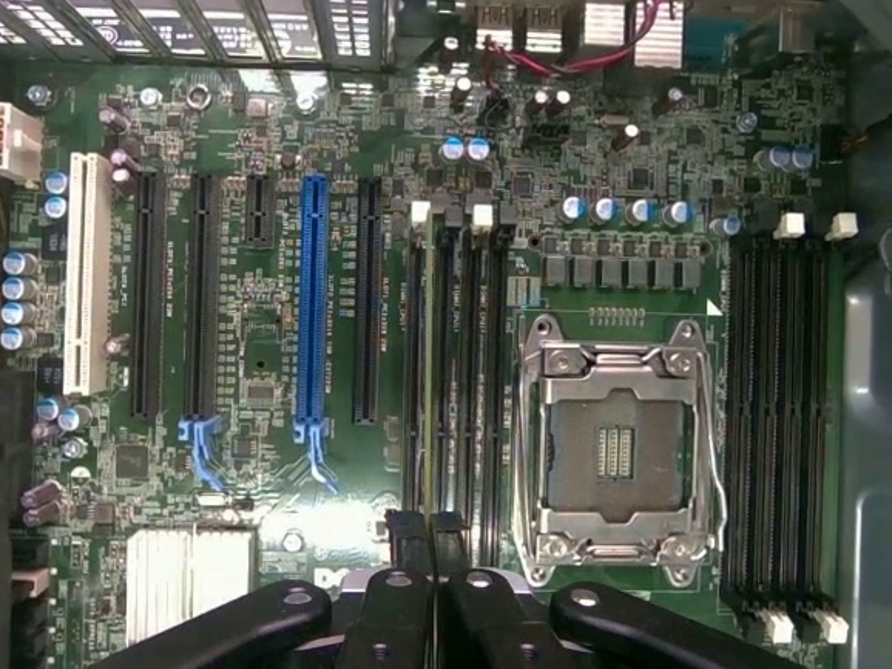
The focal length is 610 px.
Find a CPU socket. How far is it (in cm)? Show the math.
Position in the image: (616, 484)
Endpoints: (618, 562), (621, 343)
Size in the image = √((621 - 618)² + (562 - 343)²) = 219 px
Physical size ≈ 8.4 cm
Distance from the camera = focal length × physical size / size in the image = 610 × 8.4 / 219 = 23.4 cm
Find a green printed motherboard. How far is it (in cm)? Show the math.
Position in the image: (543, 317)
Endpoints: (11, 363), (840, 362)
Size in the image = √((840 - 11)² + (363 - 362)²) = 829 px
Physical size ≈ 32.0 cm
Distance from the camera = focal length × physical size / size in the image = 610 × 32.0 / 829 = 23.5 cm
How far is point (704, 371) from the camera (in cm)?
23.2
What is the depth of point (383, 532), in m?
0.232
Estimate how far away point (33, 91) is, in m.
0.228
